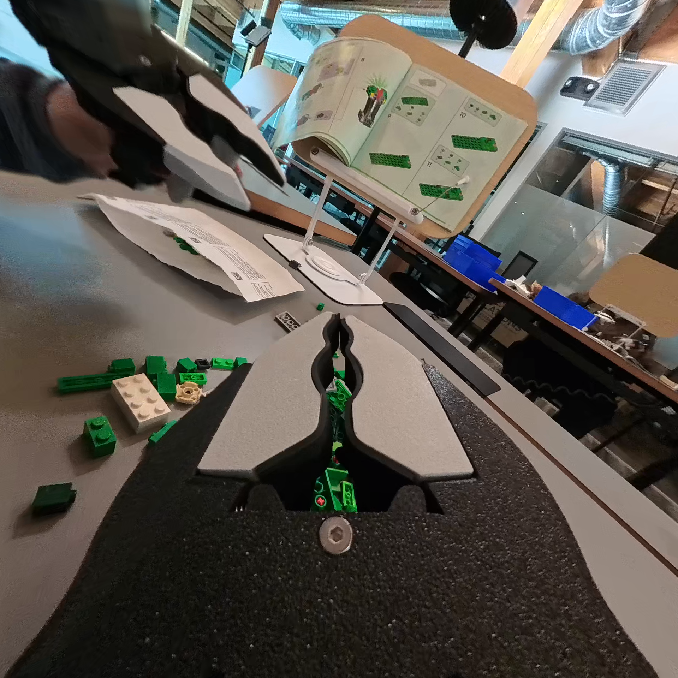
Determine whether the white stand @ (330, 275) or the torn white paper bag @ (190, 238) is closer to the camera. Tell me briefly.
The torn white paper bag.

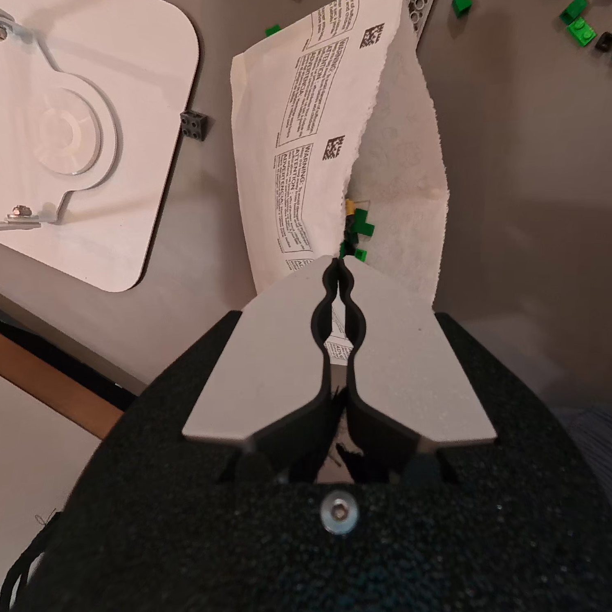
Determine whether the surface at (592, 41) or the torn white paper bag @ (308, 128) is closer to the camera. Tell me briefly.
The torn white paper bag @ (308, 128).

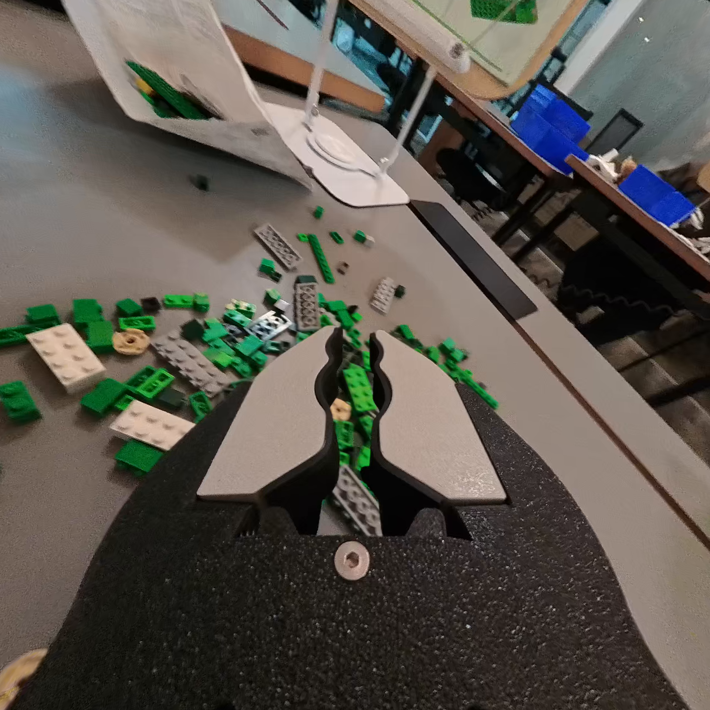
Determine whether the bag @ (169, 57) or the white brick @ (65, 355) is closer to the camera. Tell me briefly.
The white brick.

